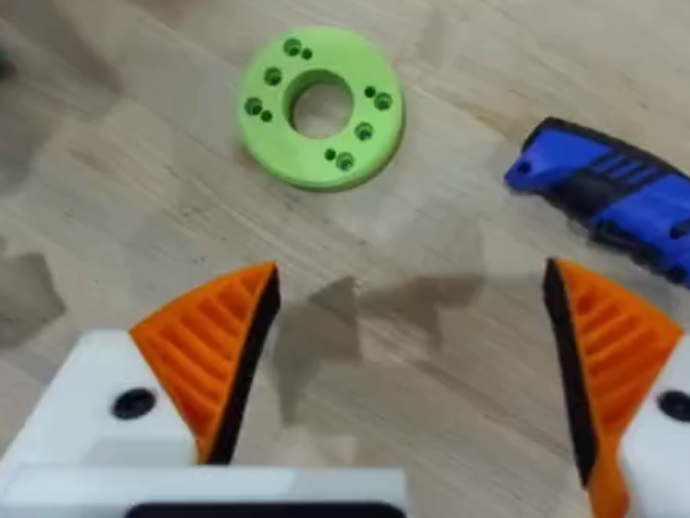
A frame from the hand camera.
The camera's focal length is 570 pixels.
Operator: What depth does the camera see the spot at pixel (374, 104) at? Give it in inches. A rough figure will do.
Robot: 12 inches
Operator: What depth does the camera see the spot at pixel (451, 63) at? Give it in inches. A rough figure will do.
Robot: 13 inches
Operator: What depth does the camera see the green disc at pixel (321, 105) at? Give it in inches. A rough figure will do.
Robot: 13 inches
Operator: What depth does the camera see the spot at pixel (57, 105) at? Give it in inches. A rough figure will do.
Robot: 13 inches
